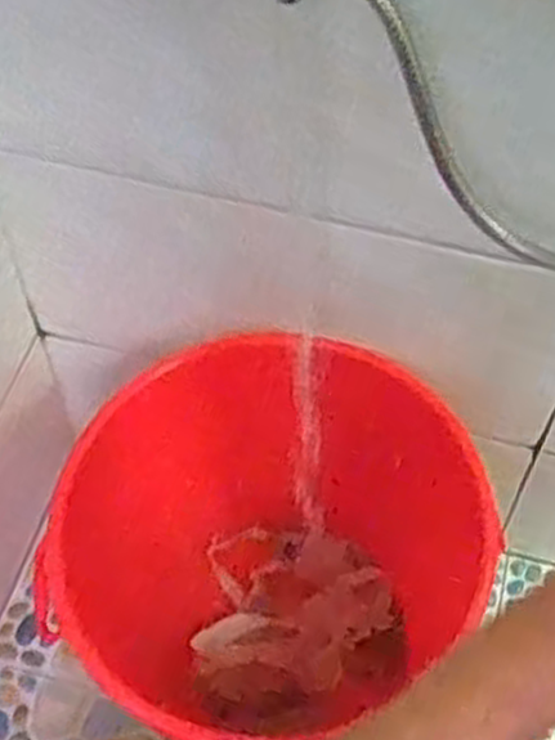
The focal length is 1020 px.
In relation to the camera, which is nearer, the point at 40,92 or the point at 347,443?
the point at 40,92

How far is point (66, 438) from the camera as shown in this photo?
1490mm

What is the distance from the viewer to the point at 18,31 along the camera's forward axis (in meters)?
0.840

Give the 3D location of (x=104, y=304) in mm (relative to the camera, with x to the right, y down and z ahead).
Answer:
(-189, -73, 1141)

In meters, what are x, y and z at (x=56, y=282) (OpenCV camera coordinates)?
(-0.240, -0.096, 1.128)

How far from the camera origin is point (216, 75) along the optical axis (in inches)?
31.83

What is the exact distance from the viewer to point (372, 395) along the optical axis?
1071mm

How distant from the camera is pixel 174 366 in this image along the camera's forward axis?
1047 millimetres

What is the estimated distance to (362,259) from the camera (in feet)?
3.170

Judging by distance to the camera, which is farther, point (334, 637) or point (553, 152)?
point (334, 637)

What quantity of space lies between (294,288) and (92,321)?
0.853 feet

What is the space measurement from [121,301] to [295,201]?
298 mm

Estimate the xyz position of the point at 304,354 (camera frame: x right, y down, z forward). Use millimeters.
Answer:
(28, -16, 1041)

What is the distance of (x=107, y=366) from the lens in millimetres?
1238

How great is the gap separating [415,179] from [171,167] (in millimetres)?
230

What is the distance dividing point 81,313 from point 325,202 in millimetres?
380

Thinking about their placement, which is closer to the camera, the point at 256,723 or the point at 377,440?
the point at 377,440

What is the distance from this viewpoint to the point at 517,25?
69.2 centimetres

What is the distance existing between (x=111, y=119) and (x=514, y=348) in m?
0.450

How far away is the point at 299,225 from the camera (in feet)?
3.100

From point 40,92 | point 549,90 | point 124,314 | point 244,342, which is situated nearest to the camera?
point 549,90

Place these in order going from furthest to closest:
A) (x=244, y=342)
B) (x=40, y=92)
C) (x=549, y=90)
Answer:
(x=244, y=342) → (x=40, y=92) → (x=549, y=90)

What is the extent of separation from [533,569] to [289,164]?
73.1 centimetres
